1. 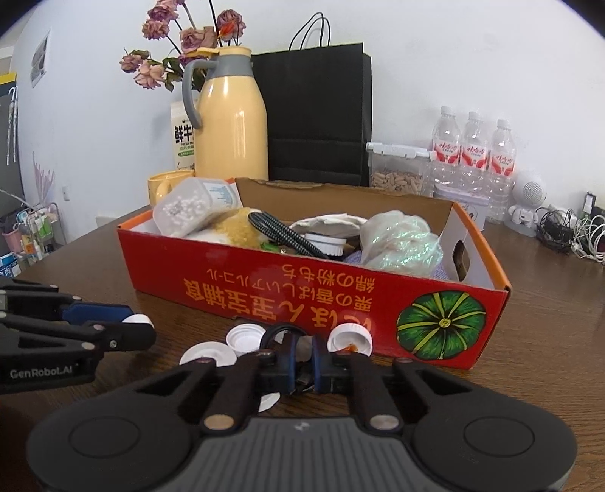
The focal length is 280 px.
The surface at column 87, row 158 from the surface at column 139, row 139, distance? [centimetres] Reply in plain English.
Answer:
Approximately 45.5 centimeters.
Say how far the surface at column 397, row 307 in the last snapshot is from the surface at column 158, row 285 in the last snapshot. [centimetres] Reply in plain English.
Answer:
Roughly 20.7 centimeters in a straight line.
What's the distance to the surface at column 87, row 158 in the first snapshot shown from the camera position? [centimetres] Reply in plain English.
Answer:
93.9 centimeters.
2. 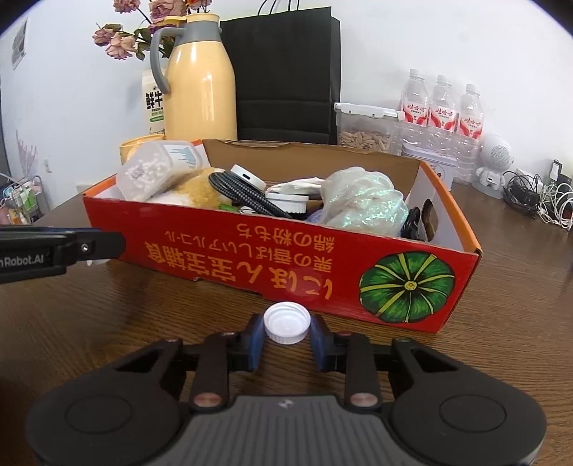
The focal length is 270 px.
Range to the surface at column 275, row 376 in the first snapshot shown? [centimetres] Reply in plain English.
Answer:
The surface at column 275, row 376 in the first snapshot shown sits about 8.8 centimeters away.
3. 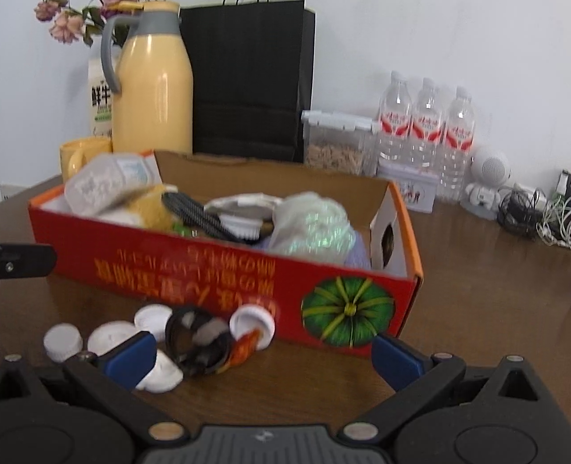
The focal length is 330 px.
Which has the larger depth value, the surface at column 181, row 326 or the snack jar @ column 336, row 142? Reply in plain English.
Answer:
The snack jar @ column 336, row 142 is farther.
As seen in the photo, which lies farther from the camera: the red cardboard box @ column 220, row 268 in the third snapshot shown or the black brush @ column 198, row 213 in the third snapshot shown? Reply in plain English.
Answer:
The more distant is the black brush.
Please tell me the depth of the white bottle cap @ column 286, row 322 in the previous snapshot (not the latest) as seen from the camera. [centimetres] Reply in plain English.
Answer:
Approximately 16.1 centimeters.
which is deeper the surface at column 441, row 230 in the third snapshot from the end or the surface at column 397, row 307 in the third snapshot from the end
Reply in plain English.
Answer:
the surface at column 441, row 230 in the third snapshot from the end
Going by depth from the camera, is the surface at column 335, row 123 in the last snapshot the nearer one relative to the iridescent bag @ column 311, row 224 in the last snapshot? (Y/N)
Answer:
N
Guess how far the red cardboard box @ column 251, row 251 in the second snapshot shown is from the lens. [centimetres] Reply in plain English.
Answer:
Somewhere near 16.8 centimeters.
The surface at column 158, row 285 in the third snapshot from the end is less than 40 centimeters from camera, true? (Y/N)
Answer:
Y
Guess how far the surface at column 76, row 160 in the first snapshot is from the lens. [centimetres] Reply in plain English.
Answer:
98.0 centimeters, roughly.
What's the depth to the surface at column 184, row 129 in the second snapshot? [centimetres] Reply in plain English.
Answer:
Around 39.6 centimeters.
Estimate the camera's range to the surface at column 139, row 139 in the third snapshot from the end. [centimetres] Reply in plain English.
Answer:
About 78.7 centimeters.
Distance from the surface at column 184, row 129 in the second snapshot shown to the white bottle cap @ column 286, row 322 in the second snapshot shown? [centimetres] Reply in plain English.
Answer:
Roughly 39.3 centimeters.
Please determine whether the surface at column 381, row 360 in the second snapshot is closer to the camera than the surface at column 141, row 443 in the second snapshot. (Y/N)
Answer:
N
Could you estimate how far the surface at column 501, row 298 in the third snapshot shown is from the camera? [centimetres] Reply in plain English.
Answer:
I'd estimate 30.1 centimeters.
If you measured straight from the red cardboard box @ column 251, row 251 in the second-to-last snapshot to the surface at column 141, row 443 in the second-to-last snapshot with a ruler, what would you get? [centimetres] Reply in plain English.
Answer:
Straight line: 13.7 centimeters.
